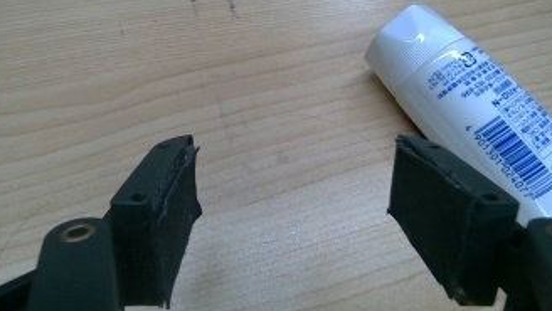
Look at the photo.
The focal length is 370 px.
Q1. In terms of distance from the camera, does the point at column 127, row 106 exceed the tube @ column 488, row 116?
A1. yes

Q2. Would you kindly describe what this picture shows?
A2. Two black gripper jaws are open above a light wooden surface, with a white tube printed with blue text and a barcode lying at the right.

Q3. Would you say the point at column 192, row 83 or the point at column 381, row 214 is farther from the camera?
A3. point at column 192, row 83

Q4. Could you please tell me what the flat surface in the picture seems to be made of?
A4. Light-coloured wood

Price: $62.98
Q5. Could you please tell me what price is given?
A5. $62.98

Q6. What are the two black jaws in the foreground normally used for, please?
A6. Gripping and holding objects

